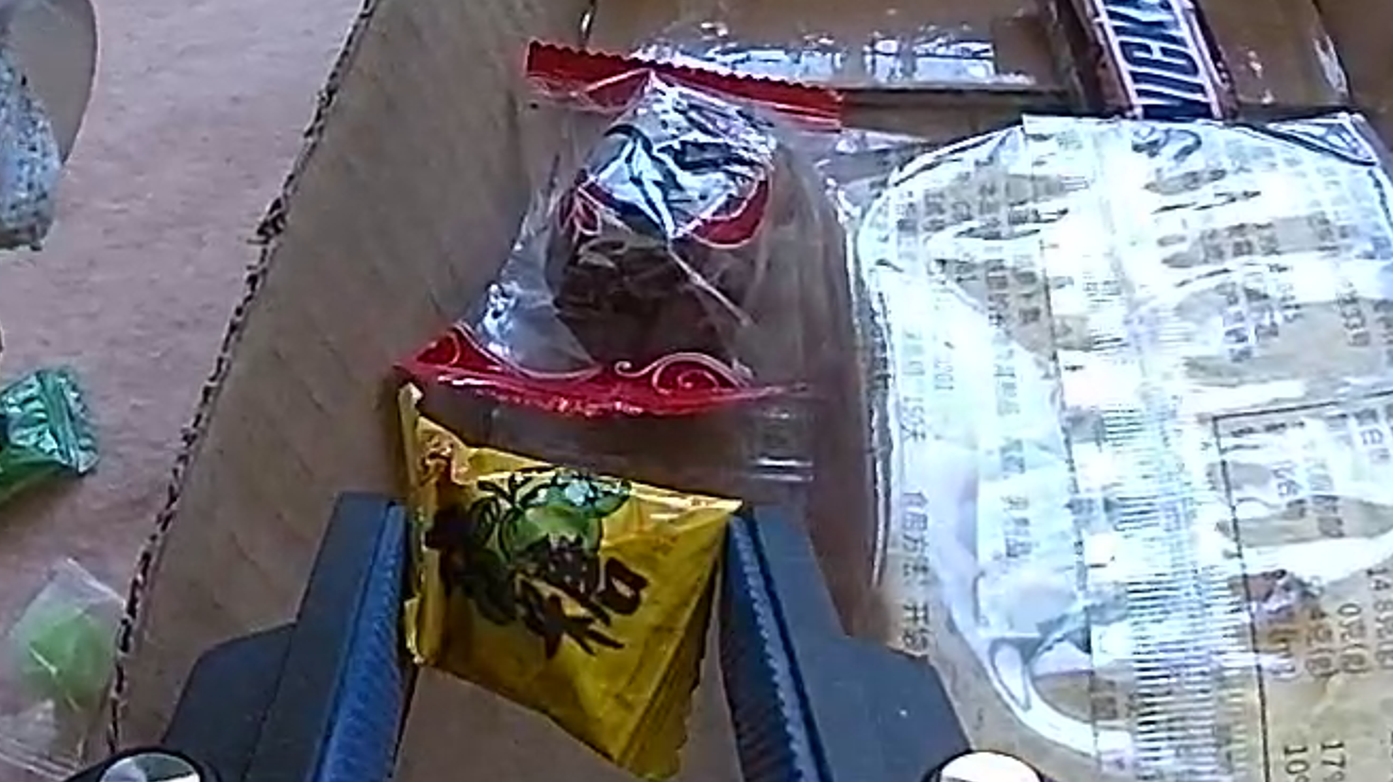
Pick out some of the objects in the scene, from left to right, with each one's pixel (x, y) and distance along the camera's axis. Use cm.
- green wrapped candy: [64, 644]; 17.8 cm
- red wrapped snack: [677, 209]; 19.0 cm

